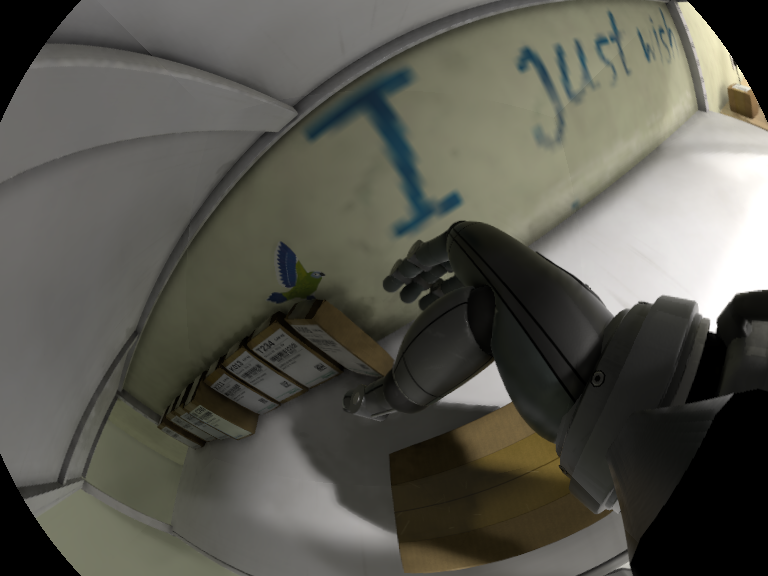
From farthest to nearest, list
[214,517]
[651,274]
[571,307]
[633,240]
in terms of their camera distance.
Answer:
[214,517] > [633,240] > [651,274] > [571,307]

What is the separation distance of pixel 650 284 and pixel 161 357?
85.4 centimetres

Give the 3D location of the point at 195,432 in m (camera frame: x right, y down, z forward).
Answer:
(-0.538, 0.412, 0.492)

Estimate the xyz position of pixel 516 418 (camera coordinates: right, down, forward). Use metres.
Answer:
(0.087, 0.086, 0.135)

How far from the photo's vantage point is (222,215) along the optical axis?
27.0cm

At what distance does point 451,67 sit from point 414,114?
78 millimetres

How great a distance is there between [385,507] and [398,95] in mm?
452

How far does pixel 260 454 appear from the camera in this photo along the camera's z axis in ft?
1.231

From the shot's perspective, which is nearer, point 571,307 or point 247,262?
point 571,307

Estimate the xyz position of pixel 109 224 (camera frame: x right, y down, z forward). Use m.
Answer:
(-0.158, -0.037, 0.079)

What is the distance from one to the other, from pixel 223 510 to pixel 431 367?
1.972 feet

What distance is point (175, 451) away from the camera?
0.777 meters

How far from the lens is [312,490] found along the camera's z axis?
263mm

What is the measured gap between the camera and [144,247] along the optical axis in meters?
0.157

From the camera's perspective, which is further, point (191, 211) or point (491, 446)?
point (191, 211)

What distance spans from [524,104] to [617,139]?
0.718ft

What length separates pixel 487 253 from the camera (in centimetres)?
9.5

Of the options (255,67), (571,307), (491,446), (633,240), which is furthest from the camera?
(633,240)

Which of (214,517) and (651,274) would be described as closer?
(651,274)

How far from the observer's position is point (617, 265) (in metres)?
0.215

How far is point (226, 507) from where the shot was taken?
1.001 feet

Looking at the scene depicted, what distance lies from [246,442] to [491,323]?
23.16 inches

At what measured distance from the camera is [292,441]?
357mm
